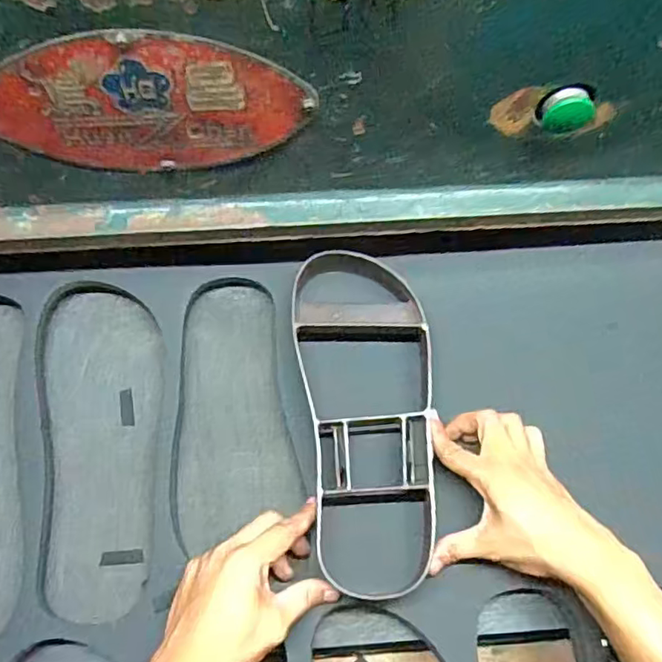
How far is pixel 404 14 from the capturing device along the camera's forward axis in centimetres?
35.9

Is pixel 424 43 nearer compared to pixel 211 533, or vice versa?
pixel 424 43

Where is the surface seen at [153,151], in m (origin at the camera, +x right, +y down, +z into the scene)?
(-0.138, -0.139, 0.451)

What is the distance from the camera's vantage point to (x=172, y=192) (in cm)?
49.5

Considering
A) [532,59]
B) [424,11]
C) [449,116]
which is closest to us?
[424,11]

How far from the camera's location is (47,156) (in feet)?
1.47

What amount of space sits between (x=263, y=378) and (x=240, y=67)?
27.8 cm

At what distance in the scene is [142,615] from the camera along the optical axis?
18.46 inches

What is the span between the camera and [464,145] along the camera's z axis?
0.47m

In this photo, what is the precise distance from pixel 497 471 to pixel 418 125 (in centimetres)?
28.0

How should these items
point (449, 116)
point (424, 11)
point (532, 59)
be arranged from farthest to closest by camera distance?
point (449, 116), point (532, 59), point (424, 11)

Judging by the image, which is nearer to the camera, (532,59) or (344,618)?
(532,59)

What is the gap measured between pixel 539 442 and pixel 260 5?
0.39 metres

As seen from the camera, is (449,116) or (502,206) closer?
(449,116)

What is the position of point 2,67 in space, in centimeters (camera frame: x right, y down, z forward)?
(-20.9, -16.8, 36.9)

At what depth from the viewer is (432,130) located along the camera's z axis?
0.46 metres

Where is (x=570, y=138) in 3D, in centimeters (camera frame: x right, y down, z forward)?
(19.2, -15.5, 46.6)

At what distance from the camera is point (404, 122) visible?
44.6cm

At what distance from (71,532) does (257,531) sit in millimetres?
176

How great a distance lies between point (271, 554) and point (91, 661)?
173 millimetres

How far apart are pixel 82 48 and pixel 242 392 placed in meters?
0.31

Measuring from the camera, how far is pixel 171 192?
19.48 inches

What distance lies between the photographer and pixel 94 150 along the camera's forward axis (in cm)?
44.3
